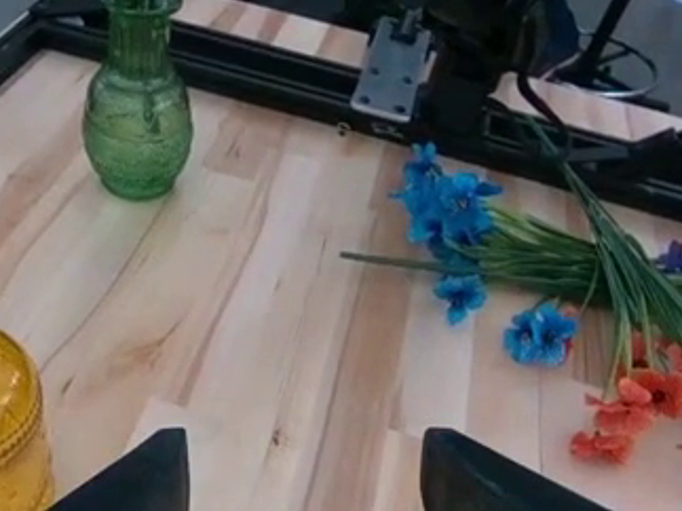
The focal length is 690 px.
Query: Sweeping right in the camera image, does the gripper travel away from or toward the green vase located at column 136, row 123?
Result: Away from
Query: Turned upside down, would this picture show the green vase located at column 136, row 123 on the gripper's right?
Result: Yes
